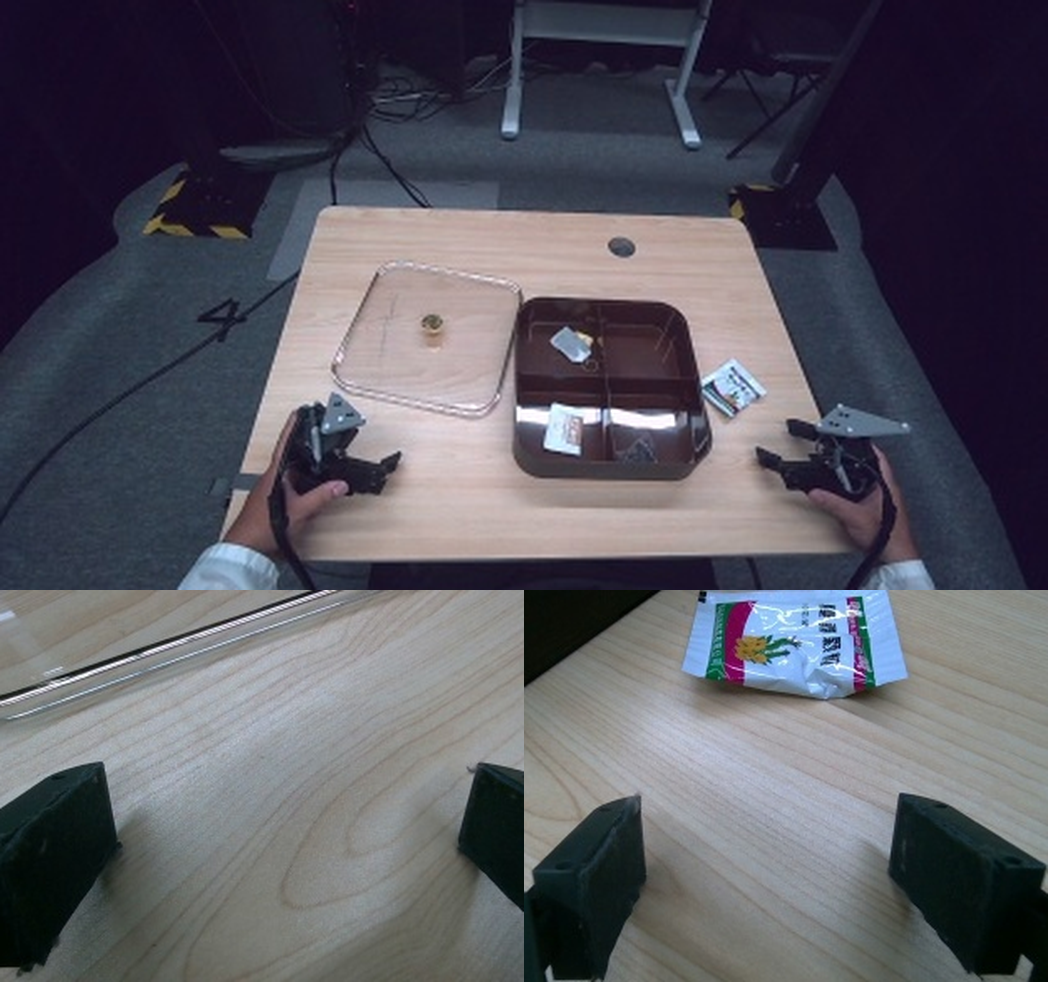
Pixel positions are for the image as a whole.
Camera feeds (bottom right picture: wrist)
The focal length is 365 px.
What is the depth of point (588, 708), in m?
0.134
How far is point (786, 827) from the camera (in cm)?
11.1
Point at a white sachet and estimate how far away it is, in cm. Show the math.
Position in the image: (794, 643)
Edge pixels: (688, 645), (899, 645)
Apparent size = 899 - 688 = 211 px
Physical size ≈ 8.0 cm
Distance from the camera = focal length × physical size / apparent size = 365 × 8.0 / 211 = 13.8 cm
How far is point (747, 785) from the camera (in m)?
0.118
